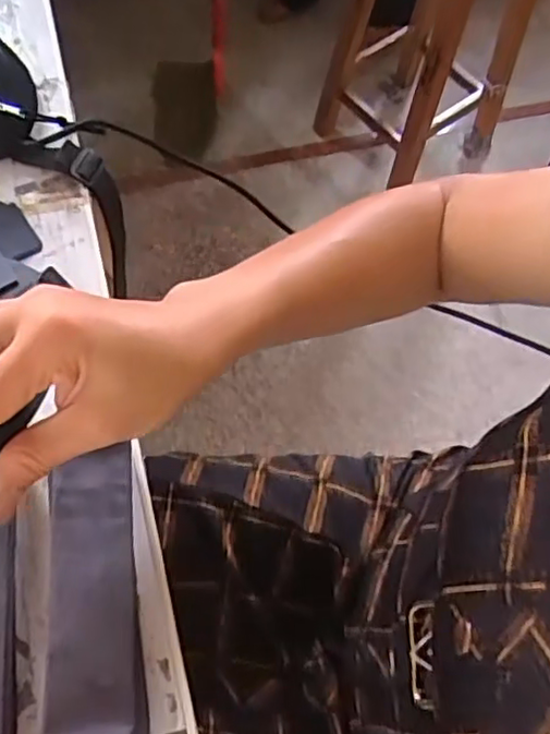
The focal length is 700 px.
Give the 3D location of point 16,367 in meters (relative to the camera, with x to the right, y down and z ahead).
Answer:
(-0.100, 0.000, 0.265)

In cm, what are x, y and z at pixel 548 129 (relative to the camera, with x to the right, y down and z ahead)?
(61.9, -54.0, 160.5)

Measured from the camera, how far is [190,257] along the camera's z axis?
1.333m

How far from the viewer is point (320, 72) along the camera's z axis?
5.589ft

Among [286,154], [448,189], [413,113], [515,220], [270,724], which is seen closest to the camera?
[515,220]

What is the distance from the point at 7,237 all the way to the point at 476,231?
0.330m

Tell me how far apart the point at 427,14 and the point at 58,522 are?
1.458 meters

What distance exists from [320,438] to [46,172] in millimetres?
772

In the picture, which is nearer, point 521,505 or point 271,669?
point 521,505

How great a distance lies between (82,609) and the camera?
382 mm

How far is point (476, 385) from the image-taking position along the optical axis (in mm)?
1286

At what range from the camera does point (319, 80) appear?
1.698 meters

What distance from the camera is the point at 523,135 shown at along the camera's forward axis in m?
1.595

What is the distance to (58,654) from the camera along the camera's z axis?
368 millimetres

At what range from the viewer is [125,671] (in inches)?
14.78

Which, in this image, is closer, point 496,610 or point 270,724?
point 496,610

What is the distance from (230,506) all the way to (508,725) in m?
0.291

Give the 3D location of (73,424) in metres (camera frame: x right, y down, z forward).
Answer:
(-0.083, 0.024, 0.287)

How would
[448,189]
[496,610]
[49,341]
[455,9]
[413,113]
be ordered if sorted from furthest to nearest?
1. [413,113]
2. [455,9]
3. [448,189]
4. [496,610]
5. [49,341]

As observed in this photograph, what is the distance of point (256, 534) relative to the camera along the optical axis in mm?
547

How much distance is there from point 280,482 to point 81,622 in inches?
9.20

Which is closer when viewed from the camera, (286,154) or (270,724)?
(270,724)

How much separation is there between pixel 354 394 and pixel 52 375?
3.237 ft
